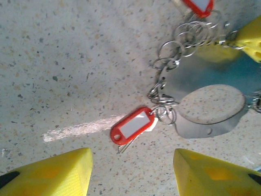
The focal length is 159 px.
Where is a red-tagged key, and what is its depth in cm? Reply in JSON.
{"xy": [132, 126], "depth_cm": 15.6}
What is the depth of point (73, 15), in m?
0.117
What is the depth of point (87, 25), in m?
0.122
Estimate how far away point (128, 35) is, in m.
0.136
